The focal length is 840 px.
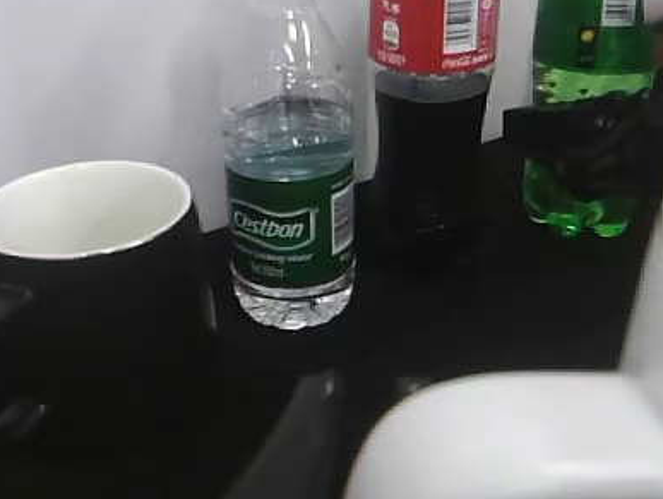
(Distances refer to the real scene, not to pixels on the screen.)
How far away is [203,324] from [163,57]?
5.76 inches

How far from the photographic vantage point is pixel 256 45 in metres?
0.30

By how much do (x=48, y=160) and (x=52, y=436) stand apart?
0.14m

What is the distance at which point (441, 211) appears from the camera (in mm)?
362

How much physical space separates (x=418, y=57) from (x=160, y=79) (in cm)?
12.5

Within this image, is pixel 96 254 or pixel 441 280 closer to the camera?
pixel 96 254

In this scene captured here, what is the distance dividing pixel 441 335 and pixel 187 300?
0.10 meters

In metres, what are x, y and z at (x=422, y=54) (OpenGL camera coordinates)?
(0.035, 0.076, -0.325)

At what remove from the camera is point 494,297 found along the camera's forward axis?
35.3 centimetres

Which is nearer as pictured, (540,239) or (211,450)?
(211,450)

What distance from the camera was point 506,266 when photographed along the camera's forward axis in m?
0.37

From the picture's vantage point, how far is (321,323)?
340mm

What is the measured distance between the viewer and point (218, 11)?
385 mm

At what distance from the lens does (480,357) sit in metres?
0.32

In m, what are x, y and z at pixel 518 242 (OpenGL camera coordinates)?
(0.088, 0.003, -0.394)

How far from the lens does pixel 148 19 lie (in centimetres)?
36.8

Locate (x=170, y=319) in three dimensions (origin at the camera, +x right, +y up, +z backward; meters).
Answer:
(-0.052, -0.023, -0.274)

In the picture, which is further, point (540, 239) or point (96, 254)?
point (540, 239)

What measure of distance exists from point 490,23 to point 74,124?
18.2 centimetres

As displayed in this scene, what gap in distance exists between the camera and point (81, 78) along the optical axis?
360mm

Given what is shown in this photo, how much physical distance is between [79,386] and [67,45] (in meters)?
0.16
